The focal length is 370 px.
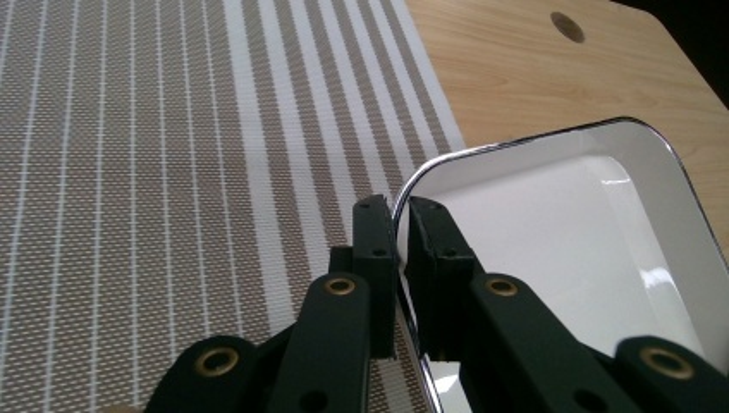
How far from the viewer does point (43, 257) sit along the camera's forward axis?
141 millimetres

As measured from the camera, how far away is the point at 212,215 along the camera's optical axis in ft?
0.561

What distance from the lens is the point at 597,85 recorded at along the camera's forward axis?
38.0cm

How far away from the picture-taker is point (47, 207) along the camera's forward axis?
0.148 meters

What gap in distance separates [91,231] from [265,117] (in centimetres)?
9.9

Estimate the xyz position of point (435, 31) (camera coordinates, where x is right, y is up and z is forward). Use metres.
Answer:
(0.061, 0.145, 0.310)

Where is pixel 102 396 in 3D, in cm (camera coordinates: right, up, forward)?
(-9.1, -6.7, 12.9)

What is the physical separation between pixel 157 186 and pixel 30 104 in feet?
0.214

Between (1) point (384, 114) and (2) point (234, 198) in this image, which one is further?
(1) point (384, 114)

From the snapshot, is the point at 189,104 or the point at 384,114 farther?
the point at 384,114

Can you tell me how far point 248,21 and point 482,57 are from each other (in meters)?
0.196

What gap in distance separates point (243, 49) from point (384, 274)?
195 mm

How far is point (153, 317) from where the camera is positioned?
0.145 metres

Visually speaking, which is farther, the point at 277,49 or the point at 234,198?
the point at 277,49

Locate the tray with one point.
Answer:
(559, 224)

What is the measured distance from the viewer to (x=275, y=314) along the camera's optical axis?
16.3 cm

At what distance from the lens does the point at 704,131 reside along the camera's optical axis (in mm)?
428

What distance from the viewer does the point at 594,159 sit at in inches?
6.82
